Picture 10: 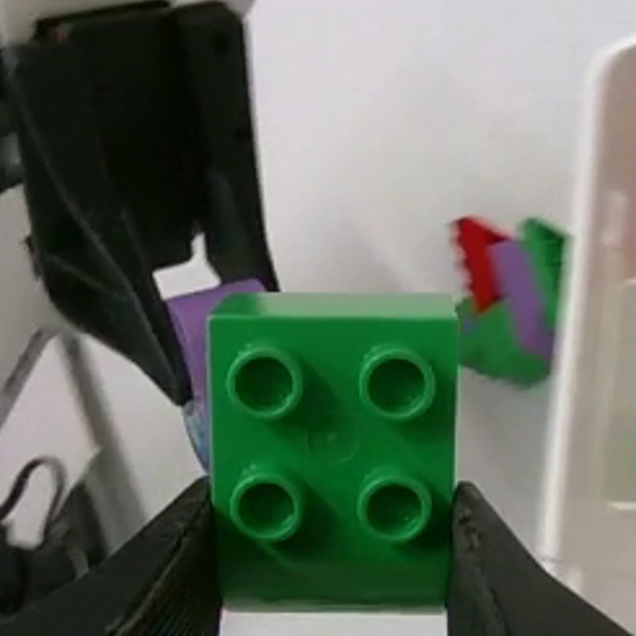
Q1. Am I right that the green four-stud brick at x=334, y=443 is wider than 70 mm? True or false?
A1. false

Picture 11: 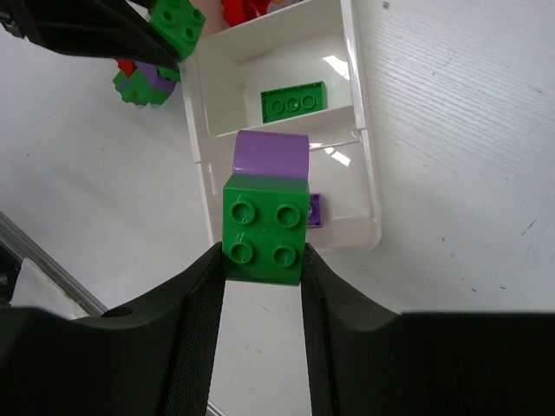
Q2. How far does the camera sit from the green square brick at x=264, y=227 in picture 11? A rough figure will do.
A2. I'd say 128 mm.

